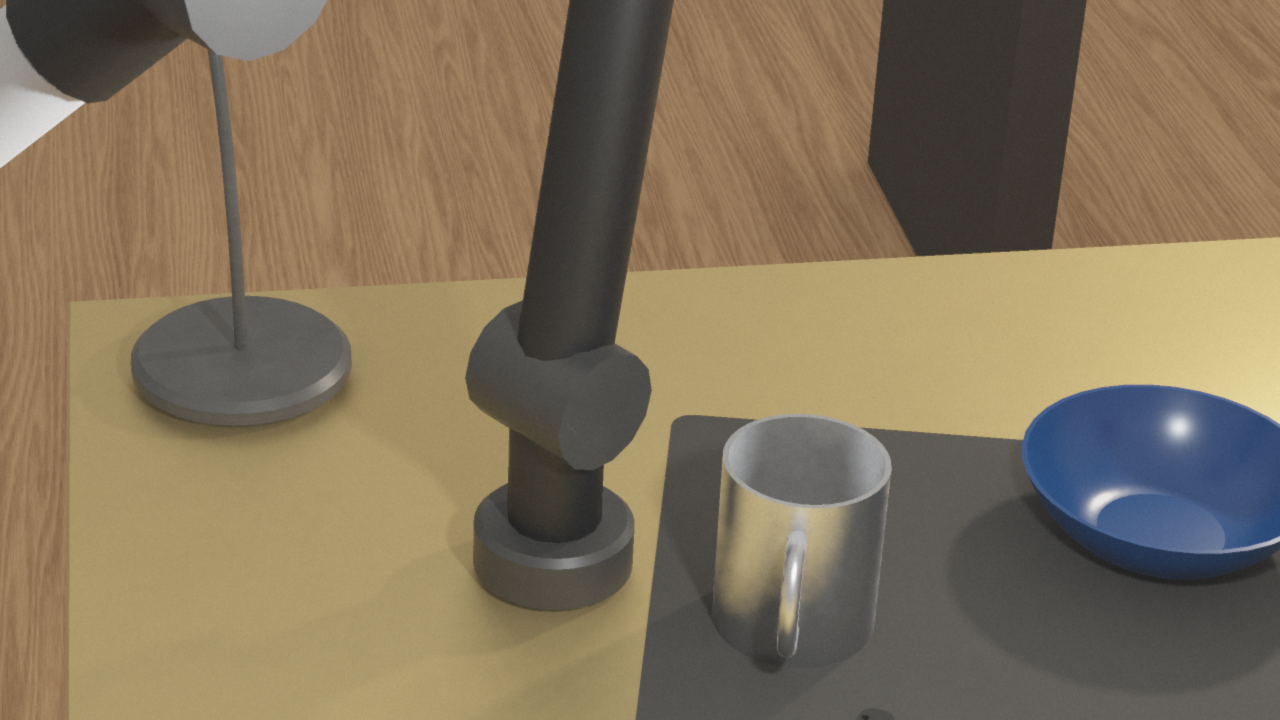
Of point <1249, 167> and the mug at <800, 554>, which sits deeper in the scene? point <1249, 167>
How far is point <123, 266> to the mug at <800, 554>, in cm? 193 centimeters
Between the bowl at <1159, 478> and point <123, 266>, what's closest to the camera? the bowl at <1159, 478>
